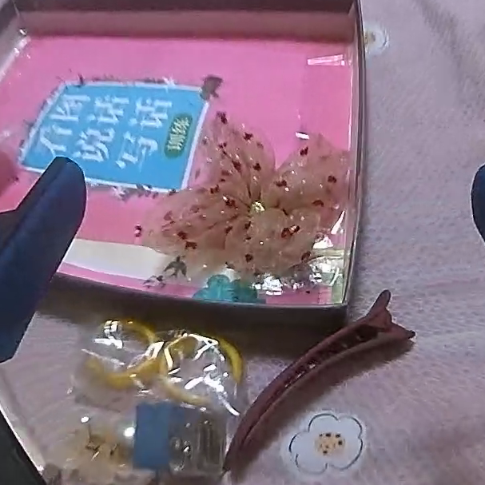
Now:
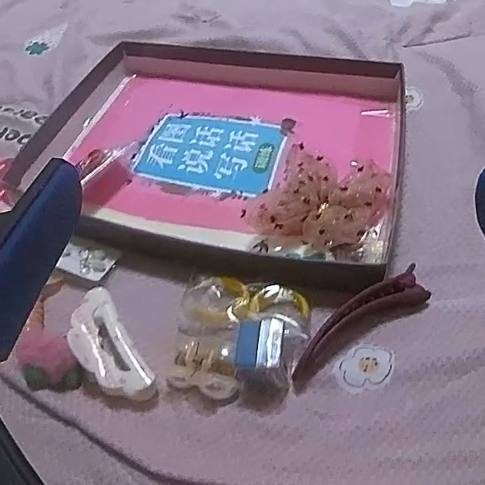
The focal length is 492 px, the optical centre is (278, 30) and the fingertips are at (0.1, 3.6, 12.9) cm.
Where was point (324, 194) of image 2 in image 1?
[256, 190]
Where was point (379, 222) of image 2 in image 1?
[336, 226]
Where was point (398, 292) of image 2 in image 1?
[367, 340]
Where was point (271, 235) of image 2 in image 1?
[186, 252]
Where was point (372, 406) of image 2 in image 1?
out of view
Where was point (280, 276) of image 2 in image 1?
[199, 319]
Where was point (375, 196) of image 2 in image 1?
[327, 190]
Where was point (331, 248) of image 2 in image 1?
[265, 282]
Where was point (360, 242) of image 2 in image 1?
[309, 261]
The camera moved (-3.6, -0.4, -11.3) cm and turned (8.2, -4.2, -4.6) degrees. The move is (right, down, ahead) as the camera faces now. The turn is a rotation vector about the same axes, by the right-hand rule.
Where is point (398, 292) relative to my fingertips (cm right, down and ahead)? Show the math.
Same point in image 1: (367, 340)
Lens distortion: significant, but it mostly cancels in the depth
Corrected for the turn = (367, 340) rotated by (-8.2, 4.2, 4.6) degrees = (386, 464)
Parallax in y = 464 - 292 = 172 px
Pixels from centre = 464 - 30 = 434 px
Depth = (focal length × move down - pixels from centre × move ahead) / parallax = (492 × (-0.4) - 434 × (-11.3)) / 172 = (-196.8 - (-4904.2)) / 172 = 4707.4 / 172 = 27.4 cm
Right of the camera ≈ 7.6 cm
Down from the camera ≈ 16.7 cm
From the fingertips = (right, down, depth) - fingertips = (7.6, 16.7, 27.4) - (0.1, 3.6, 12.9) = (7.5, 13.1, 14.5) cm
Between the fingers? no
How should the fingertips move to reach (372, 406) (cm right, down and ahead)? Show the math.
Same point in image 1: out of view, so can't triangulate
Estimated depth ≈ 21.1 cm
Right of the camera ≈ 5.3 cm
Down from the camera ≈ 20.9 cm
From the fingertips = (right, down, depth) - fingertips = (5.3, 20.9, 21.1) - (0.1, 3.6, 12.9) = (5.2, 17.3, 8.2) cm
Between the fingers? no
